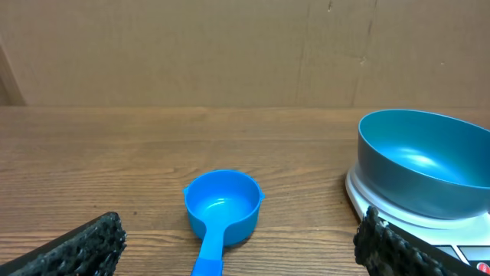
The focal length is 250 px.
Determine the axial distance between the fingertips and the white digital scale @ (458, 236). [millimetres] Use a full sentence.
The fingertips would draw even with the white digital scale @ (458, 236) after a forward move of 124 mm.
you're the gripper. is the blue bowl @ (424, 149) less than 300 mm from your fingertips?
no
How far forward along the gripper's axis does the blue scoop @ (223, 194) sit relative to the gripper's fingertips, in millimetres? Use a full sentence.
For the fingertips to be even with the blue scoop @ (223, 194), the arm must advance 190 mm.
What is the lateral distance, with direction, from the gripper tips to the white digital scale @ (458, 236), in millimetres? Use a full sentence.
Compared with the fingertips, the white digital scale @ (458, 236) sits off to the side by 232 mm to the right.
How far is the white digital scale @ (458, 236) from the tool's pointing line, up or down, in the wrist camera image, in millimetres? Use a full sentence.
Looking through the wrist camera, the vertical separation between the gripper's forward line and the white digital scale @ (458, 236) is 142 mm down.
The blue scoop @ (223, 194) sideways from the fingers: how far, in millimetres? Use a full sentence.
The side-to-side move that centers the gripper on the blue scoop @ (223, 194) is 29 mm to the left.
